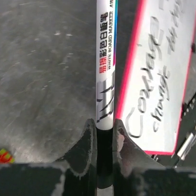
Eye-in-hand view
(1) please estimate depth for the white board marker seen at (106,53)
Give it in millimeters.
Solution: 107 mm.
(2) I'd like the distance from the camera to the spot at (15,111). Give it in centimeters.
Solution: 42 cm.
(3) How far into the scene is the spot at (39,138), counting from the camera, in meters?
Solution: 0.43 m.
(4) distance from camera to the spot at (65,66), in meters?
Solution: 0.45 m.
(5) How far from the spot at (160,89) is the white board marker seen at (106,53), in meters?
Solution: 0.27 m.
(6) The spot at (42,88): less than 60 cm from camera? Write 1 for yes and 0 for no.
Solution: 1
